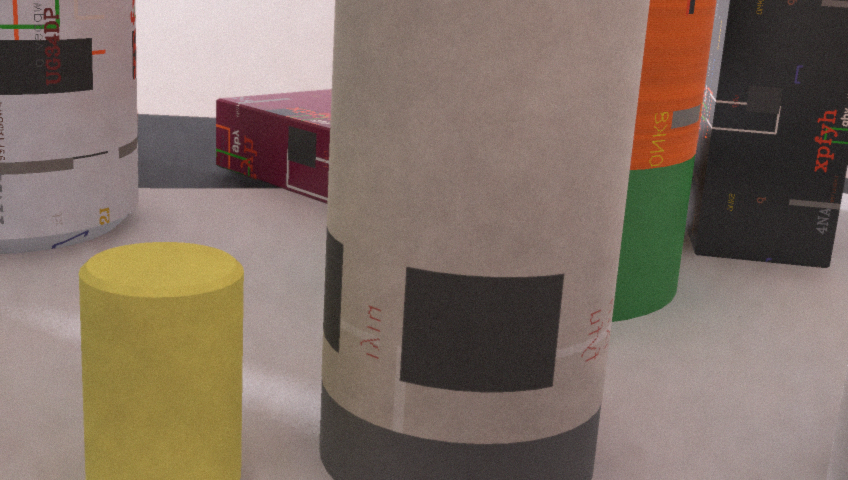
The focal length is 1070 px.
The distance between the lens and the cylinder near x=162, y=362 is 164 mm.
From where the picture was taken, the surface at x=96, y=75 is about 295 mm away.
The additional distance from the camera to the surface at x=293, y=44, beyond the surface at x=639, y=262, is 2744 mm.
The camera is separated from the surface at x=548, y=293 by 168 mm.
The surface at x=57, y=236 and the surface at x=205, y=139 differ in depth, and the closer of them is the surface at x=57, y=236.
